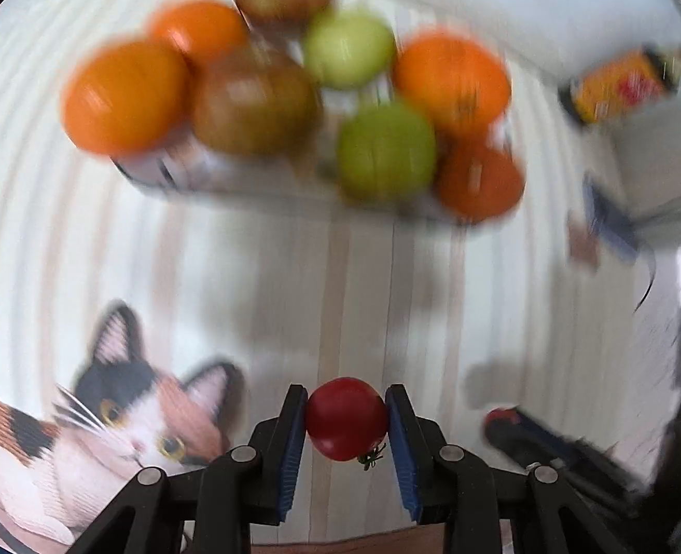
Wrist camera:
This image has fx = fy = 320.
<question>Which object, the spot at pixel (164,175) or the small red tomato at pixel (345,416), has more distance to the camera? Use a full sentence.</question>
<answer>Of the pair the spot at pixel (164,175) and the small red tomato at pixel (345,416), the one farther out is the spot at pixel (164,175).</answer>
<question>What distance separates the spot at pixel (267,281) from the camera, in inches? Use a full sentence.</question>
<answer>From where the picture was taken, the spot at pixel (267,281) is about 6.4 in away.</answer>
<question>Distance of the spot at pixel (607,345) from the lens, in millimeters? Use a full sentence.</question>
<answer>The depth of the spot at pixel (607,345) is 262 mm.</answer>
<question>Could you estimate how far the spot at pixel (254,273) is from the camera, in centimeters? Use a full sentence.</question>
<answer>The spot at pixel (254,273) lies at roughly 16.1 cm from the camera.</answer>
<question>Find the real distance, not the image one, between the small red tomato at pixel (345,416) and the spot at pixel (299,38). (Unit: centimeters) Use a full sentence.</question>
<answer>Measured point to point, the small red tomato at pixel (345,416) and the spot at pixel (299,38) are 22.1 cm apart.</answer>
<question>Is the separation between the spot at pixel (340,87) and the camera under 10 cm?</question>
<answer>No</answer>
